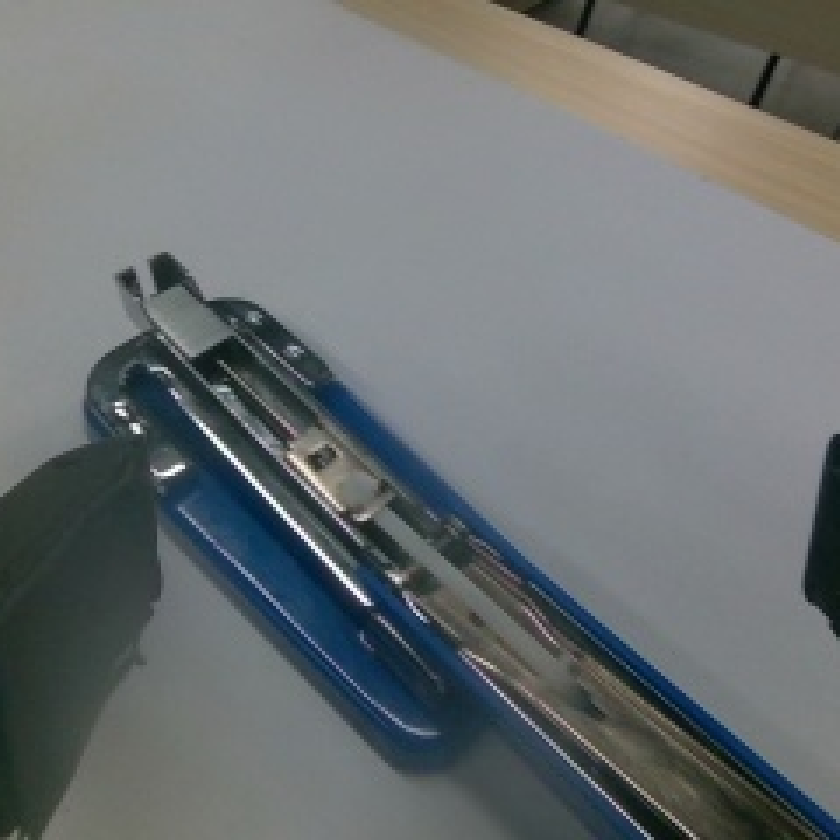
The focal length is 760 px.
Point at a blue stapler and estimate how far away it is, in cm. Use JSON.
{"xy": [411, 610], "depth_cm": 14.0}
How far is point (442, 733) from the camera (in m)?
0.146
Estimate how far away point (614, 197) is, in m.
0.273
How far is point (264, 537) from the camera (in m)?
0.172
